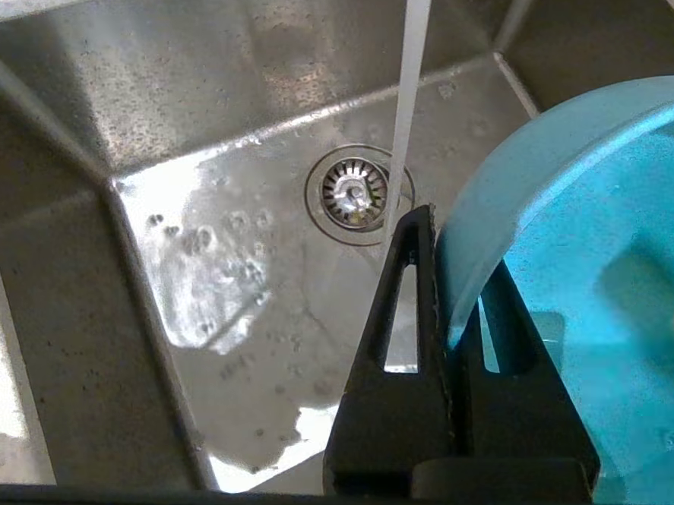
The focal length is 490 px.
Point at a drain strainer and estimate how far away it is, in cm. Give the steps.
Location: (345, 193)
Opposite edges: (343, 242), (349, 145)
Size in pixels = sqrt((349 - 343)^2 + (242 - 145)^2) = 97 px
Real size ≈ 10.7 cm
Distance = focal length * real size / size in pixels = 490 * 10.7 / 97 = 54.1 cm
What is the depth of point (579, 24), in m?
0.45
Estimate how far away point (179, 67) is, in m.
0.41
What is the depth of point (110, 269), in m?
0.42
